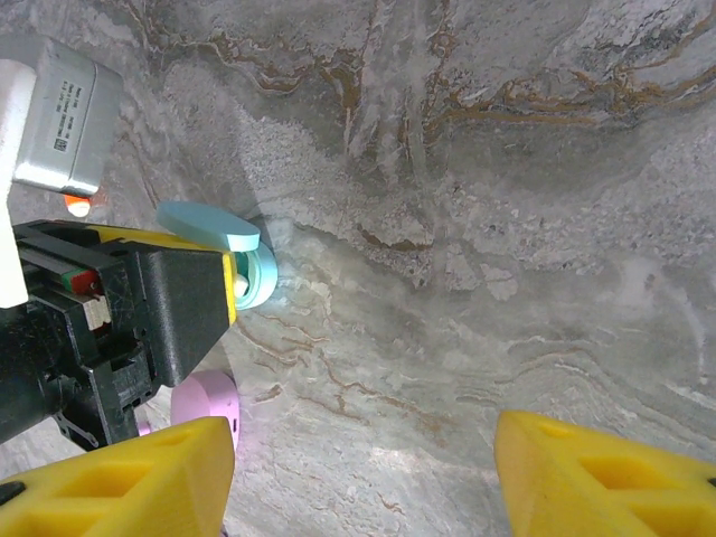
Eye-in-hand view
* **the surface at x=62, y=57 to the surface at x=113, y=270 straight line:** 6cm
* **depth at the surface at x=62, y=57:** 13cm
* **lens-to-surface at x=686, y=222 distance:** 14cm
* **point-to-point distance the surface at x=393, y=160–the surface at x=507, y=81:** 6cm
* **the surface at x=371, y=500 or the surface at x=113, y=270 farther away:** the surface at x=371, y=500
